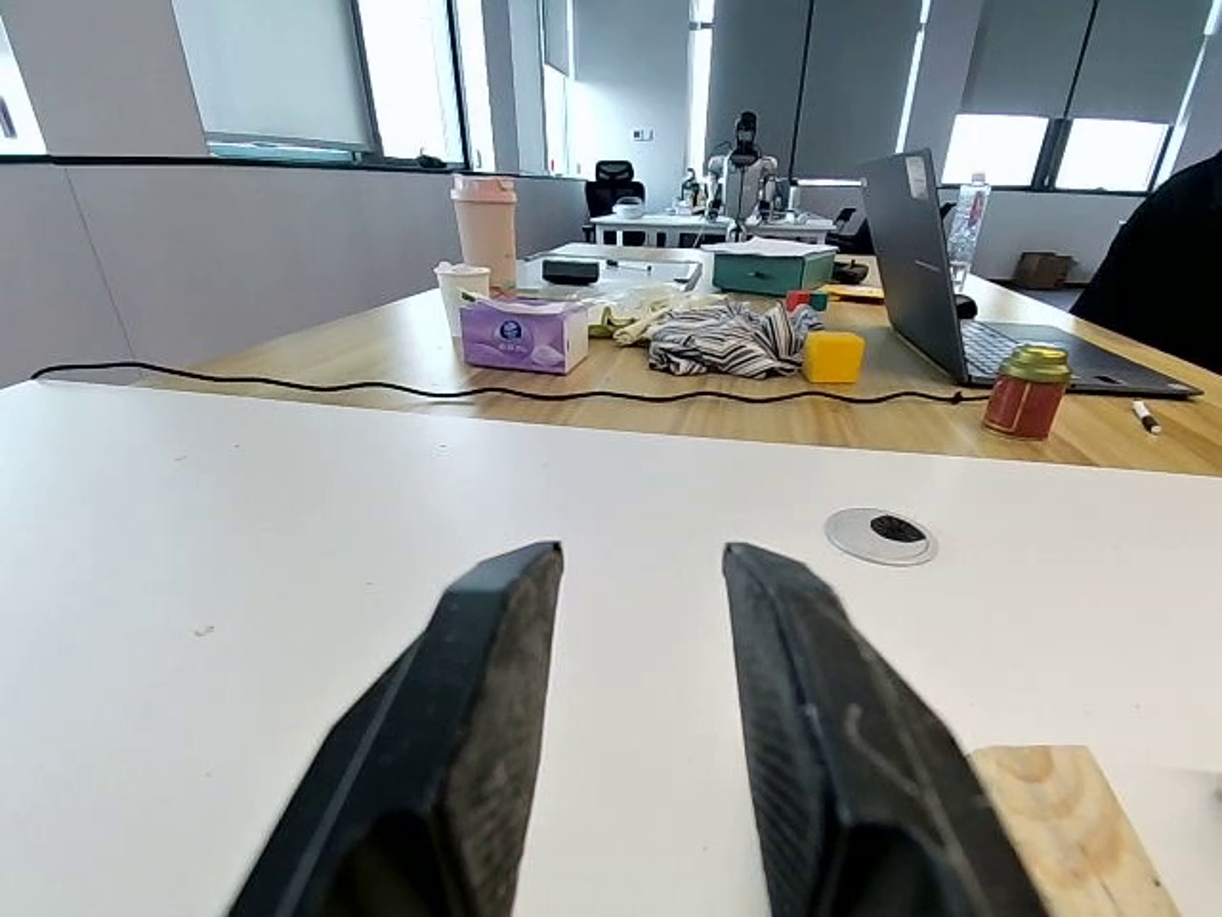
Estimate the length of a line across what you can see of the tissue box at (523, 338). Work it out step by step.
Physical size ≈ 7.1 cm
Opposite edges: (522, 370), (525, 303)
Size in pixels = √((525 - 522)² + (370 - 303)²) = 67 px
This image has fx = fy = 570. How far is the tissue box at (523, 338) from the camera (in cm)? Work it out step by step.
Depth = focal length · physical size / size in pixels = 570 · 7.1 / 67 = 60.4 cm
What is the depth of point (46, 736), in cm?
20.7
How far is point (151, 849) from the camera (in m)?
0.17
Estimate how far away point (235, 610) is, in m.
0.27
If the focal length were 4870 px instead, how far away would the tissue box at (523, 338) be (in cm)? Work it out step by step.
Depth = focal length · physical size / size in pixels = 4870 · 7.1 / 67 = 516.1 cm
